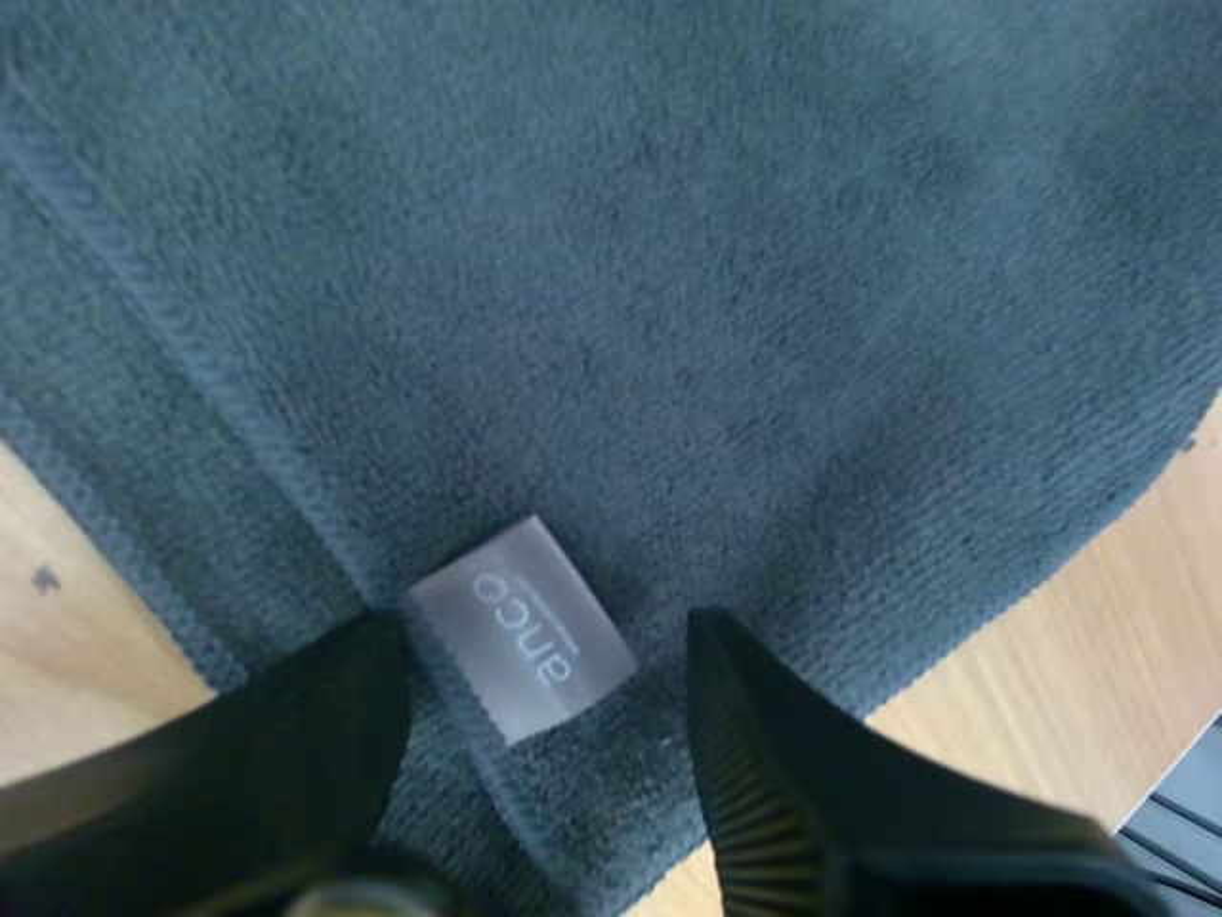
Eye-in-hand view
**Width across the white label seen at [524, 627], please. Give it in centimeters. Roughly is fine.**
2 centimeters, roughly.

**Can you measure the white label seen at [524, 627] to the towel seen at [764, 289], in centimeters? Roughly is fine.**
6 centimeters

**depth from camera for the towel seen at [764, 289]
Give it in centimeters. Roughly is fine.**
Around 12 centimeters.

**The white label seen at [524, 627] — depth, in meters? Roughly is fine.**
Depth: 0.10 meters.

